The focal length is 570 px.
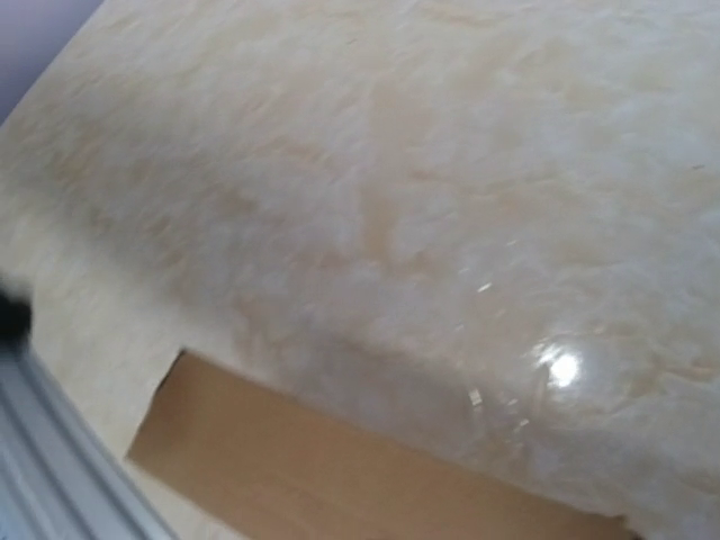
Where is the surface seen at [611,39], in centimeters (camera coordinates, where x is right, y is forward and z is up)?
(15.7, 32.0, 14.1)

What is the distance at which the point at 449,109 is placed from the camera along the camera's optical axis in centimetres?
34.5

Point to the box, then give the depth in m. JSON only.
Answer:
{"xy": [336, 473], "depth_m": 0.178}

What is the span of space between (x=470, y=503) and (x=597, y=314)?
0.14 meters

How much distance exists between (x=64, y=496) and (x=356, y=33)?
1.262 ft

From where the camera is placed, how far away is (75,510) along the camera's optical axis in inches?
12.82

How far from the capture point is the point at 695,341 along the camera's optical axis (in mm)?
233

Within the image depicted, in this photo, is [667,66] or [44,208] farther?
[44,208]

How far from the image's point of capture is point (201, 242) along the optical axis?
15.06 inches

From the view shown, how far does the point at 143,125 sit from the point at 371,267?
280mm

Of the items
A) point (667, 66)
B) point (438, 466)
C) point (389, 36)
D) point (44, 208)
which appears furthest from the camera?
point (44, 208)

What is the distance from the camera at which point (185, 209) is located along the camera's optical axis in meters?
0.40

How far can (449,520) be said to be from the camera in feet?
0.52

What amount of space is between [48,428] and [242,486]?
25.1 centimetres

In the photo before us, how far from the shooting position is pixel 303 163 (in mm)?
375

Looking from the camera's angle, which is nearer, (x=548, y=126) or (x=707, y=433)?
(x=707, y=433)

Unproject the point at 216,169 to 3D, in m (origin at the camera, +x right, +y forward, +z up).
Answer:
(-0.101, 0.409, 0.074)

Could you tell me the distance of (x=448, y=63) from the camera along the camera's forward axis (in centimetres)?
36.3
